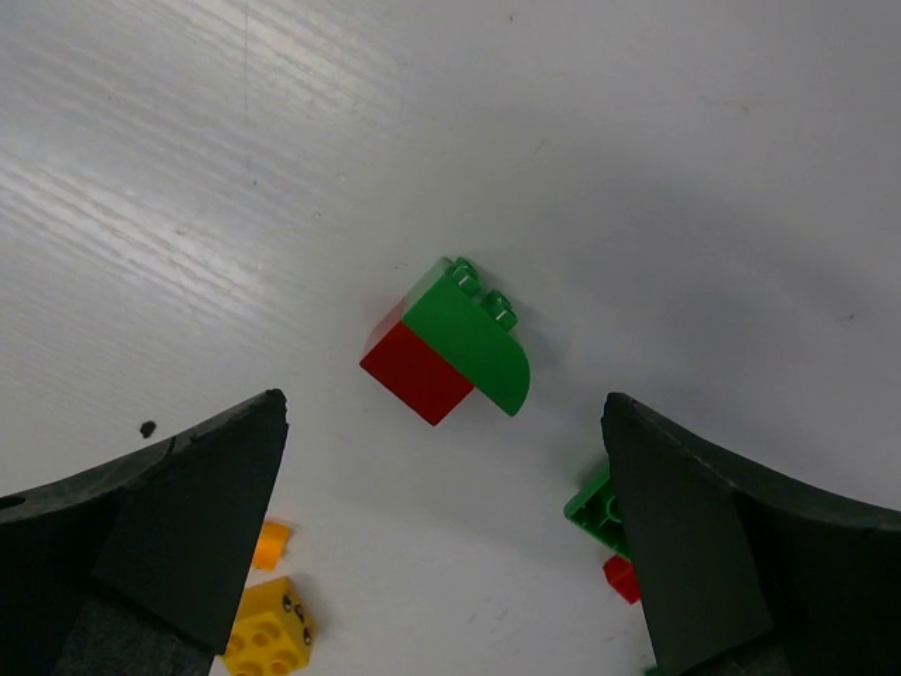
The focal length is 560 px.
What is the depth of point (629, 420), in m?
0.124
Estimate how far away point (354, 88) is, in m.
0.171
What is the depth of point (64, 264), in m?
0.187
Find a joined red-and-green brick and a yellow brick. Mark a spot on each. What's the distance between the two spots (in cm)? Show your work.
Joined red-and-green brick: at (451, 352), depth ~ 16.8 cm
Yellow brick: at (268, 634), depth ~ 21.6 cm
Difference across the image ~ 13.5 cm
Depth difference = 21.6 - 16.8 = 4.8 cm
Straight-line distance = sqrt(difference across the image**2 + depth difference**2) = sqrt(13.5**2 + 4.8**2) = 14.3 cm
